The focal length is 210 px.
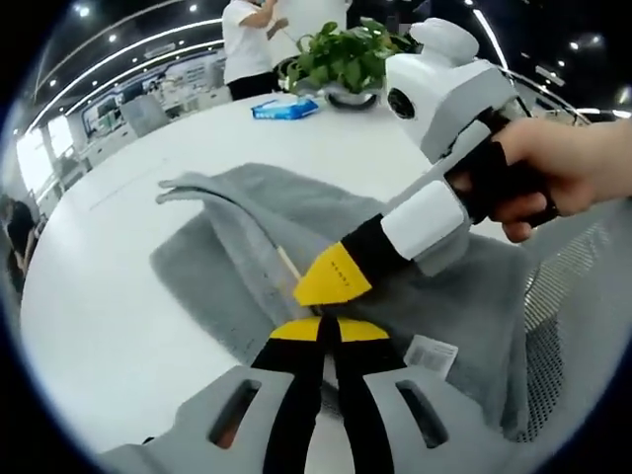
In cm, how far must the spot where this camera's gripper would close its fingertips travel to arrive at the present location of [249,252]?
6.4

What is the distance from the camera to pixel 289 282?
0.421 feet

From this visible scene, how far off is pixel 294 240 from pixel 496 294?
174 mm

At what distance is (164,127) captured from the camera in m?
0.661

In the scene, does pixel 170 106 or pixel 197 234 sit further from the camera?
pixel 170 106

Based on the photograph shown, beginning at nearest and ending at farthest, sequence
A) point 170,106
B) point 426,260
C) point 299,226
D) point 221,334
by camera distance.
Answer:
point 426,260 → point 221,334 → point 299,226 → point 170,106

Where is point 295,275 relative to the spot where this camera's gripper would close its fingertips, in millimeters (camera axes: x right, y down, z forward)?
(-15, -22, 5)

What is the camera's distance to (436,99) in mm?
74

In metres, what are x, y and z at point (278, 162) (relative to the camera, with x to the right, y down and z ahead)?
(-0.067, -0.101, 0.297)

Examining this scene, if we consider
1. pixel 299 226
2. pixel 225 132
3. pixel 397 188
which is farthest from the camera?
pixel 225 132

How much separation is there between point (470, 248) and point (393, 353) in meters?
0.134

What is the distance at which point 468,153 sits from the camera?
6.7cm

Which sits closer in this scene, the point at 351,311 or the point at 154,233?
the point at 351,311

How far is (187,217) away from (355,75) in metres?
0.487

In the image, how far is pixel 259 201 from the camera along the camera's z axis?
205mm

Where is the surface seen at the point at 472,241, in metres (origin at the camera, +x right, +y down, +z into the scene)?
(0.136, 0.010, 0.157)

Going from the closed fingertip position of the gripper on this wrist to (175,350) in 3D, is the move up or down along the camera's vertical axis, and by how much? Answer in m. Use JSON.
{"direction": "down", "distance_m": 0.037}

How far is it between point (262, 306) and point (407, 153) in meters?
0.333

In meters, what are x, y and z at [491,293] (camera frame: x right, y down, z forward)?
(0.133, 0.051, 0.122)

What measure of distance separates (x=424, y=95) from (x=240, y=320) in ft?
0.567

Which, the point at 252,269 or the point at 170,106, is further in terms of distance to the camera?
the point at 170,106

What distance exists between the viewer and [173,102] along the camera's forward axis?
1.789 m

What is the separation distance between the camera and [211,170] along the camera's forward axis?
11.44 inches

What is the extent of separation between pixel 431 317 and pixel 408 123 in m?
0.128

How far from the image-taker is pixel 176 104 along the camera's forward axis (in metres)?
1.798

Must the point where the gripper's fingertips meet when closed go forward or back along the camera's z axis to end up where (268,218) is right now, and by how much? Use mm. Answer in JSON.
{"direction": "forward", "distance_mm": 61}

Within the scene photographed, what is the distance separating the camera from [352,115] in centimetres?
52.3
